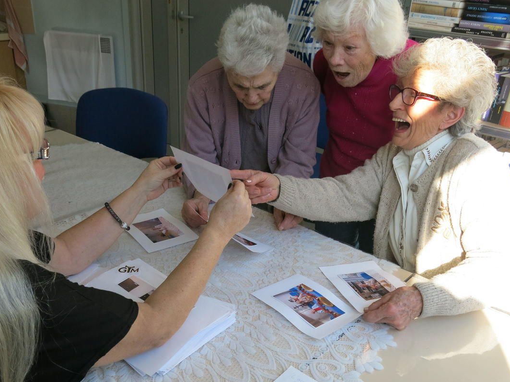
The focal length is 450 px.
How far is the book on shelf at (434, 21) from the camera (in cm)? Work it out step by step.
Edges: (408, 18), (454, 24)
Physical size ≈ 27.2 cm
Size in pixels = √((454 − 408)² + (24 − 18)²) = 46 px
Distance from the camera = focal length × physical size ÷ size in pixels = 450 × 27.2 ÷ 46 = 266.1 cm
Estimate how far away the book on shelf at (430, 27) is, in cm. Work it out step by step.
Edges: (407, 24), (451, 29)
Physical size ≈ 26.3 cm
Size in pixels = √((451 − 407)² + (29 − 24)²) = 44 px
Distance from the camera = focal length × physical size ÷ size in pixels = 450 × 26.3 ÷ 44 = 269.0 cm
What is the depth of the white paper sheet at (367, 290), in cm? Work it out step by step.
Edges: (321, 266), (363, 312)
Physical size ≈ 18.4 cm
Size in pixels = √((363 − 321)² + (312 − 266)²) = 62 px
Distance from the camera = focal length × physical size ÷ size in pixels = 450 × 18.4 ÷ 62 = 133.5 cm
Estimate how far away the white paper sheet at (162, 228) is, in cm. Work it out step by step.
Edges: (127, 231), (197, 237)
Physical size ≈ 25.1 cm
Size in pixels = √((197 − 127)² + (237 − 231)²) = 70 px
Distance from the camera = focal length × physical size ÷ size in pixels = 450 × 25.1 ÷ 70 = 161.4 cm
